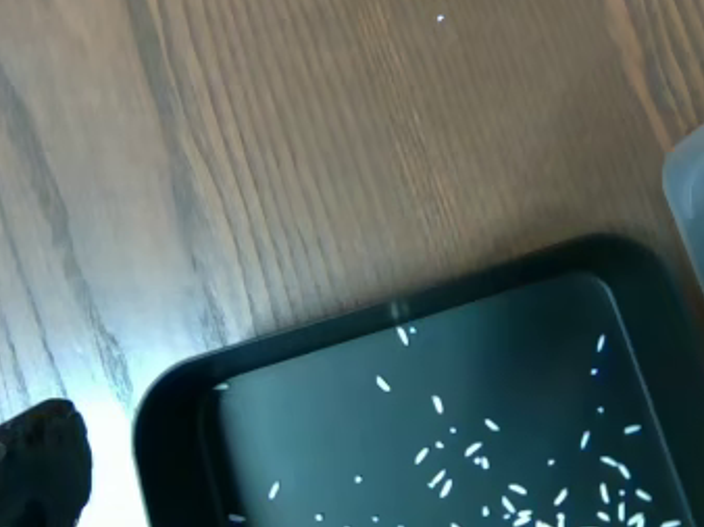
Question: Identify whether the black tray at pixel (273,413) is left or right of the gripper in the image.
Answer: Left.

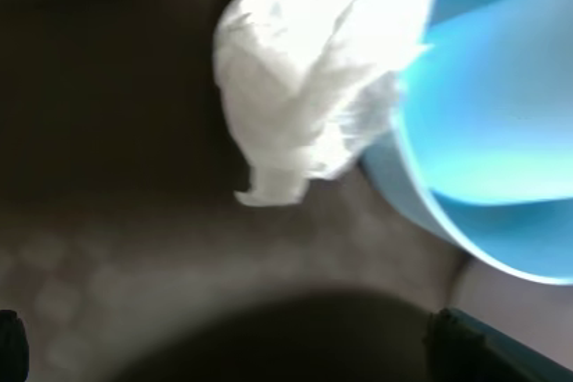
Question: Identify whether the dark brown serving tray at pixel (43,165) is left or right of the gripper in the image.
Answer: Left.

